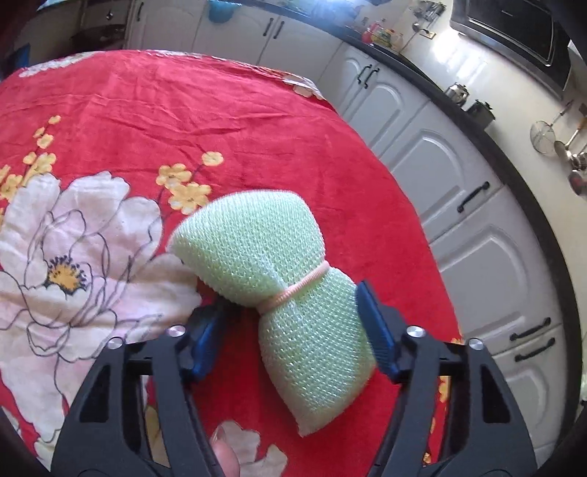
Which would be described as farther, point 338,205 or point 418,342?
point 338,205

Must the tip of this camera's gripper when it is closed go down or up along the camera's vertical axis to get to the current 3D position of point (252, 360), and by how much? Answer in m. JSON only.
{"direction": "down", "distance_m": 0.028}

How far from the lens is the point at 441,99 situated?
51.7cm

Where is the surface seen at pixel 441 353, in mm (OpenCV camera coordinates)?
(55, 44, 61)

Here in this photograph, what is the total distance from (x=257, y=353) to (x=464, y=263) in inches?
24.71

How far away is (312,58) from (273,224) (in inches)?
56.82

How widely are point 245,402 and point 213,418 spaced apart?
18mm

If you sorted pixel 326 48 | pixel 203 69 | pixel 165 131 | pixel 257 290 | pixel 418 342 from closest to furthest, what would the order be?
pixel 418 342
pixel 257 290
pixel 165 131
pixel 203 69
pixel 326 48

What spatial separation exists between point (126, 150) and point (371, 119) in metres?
0.963

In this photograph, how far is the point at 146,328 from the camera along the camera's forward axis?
0.083 m

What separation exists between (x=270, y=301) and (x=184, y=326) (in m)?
0.038

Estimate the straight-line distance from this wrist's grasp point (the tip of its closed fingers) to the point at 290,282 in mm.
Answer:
40

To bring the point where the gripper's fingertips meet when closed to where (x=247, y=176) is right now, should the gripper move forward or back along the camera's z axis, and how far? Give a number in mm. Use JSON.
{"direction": "forward", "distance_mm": 33}

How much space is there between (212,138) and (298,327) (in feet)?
0.532

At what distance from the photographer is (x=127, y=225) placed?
10.3 centimetres

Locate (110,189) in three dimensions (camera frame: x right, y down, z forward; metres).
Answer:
(-0.116, -0.028, 0.107)

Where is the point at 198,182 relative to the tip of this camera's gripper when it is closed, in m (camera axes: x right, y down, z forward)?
(-0.064, -0.069, 0.010)

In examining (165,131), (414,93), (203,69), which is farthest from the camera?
(414,93)

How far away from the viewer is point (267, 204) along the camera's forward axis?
11.3 cm

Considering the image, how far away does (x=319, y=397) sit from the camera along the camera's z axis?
0.251 ft

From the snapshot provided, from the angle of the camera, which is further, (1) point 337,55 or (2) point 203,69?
(1) point 337,55

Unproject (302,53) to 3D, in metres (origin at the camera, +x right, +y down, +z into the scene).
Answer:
(0.056, -1.076, 1.036)

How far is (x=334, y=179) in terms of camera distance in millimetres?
206

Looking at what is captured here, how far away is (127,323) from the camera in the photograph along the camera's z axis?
3.13 inches

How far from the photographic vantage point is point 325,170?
208 millimetres

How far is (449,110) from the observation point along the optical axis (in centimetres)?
50.0

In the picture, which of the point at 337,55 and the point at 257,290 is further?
the point at 337,55
